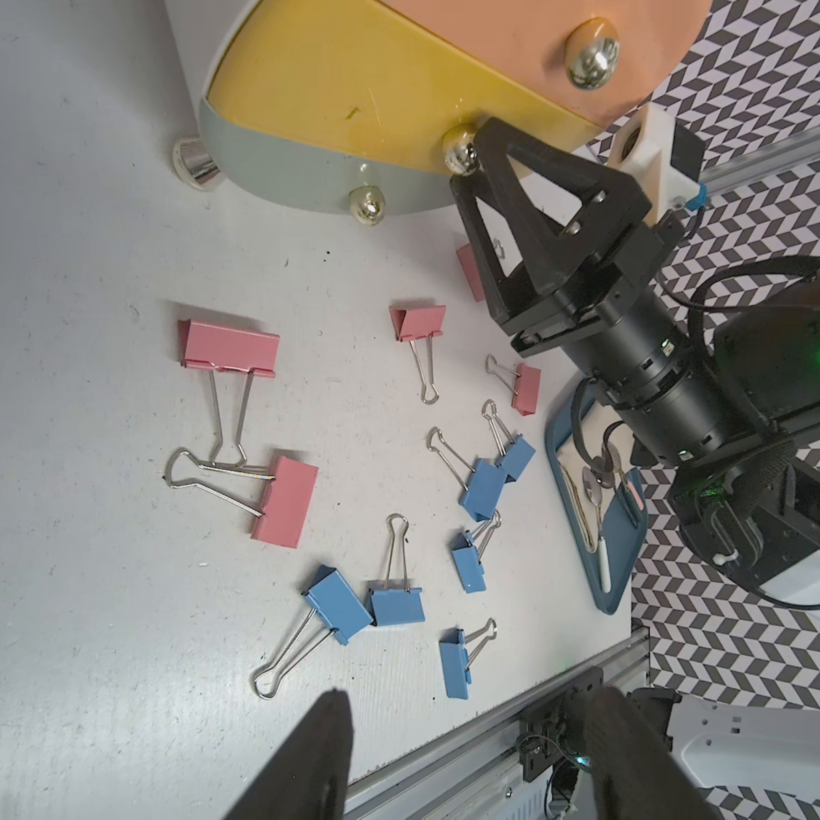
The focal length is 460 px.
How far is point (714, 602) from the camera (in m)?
0.758
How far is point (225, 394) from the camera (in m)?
0.283
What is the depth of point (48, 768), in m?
0.213
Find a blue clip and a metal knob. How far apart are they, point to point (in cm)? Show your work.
Blue clip: at (398, 605), depth ≈ 36.4 cm
Metal knob: at (594, 41), depth ≈ 18.5 cm
Difference in the image plane ≈ 29.1 cm
Depth difference = 36.4 - 18.5 = 17.9 cm
Straight-line distance = √(difference in the image plane² + depth difference²) = √(29.1² + 17.9²) = 34.2 cm
